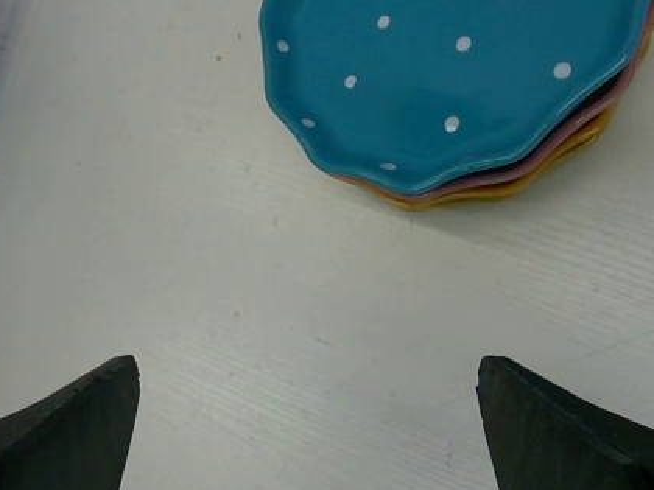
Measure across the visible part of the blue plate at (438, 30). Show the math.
Physical span: about 17.3 cm
Edge pixels: (263, 46), (637, 46)
Apparent span = 637 - 263 = 374 px
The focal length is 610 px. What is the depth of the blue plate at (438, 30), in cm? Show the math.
Depth = focal length * physical span / apparent span = 610 * 17.3 / 374 = 28.2 cm
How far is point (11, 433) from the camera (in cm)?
9.7
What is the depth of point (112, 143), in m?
0.443
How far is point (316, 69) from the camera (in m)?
0.310
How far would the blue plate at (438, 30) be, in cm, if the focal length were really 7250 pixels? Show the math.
Depth = focal length * physical span / apparent span = 7250 * 17.3 / 374 = 335.4 cm
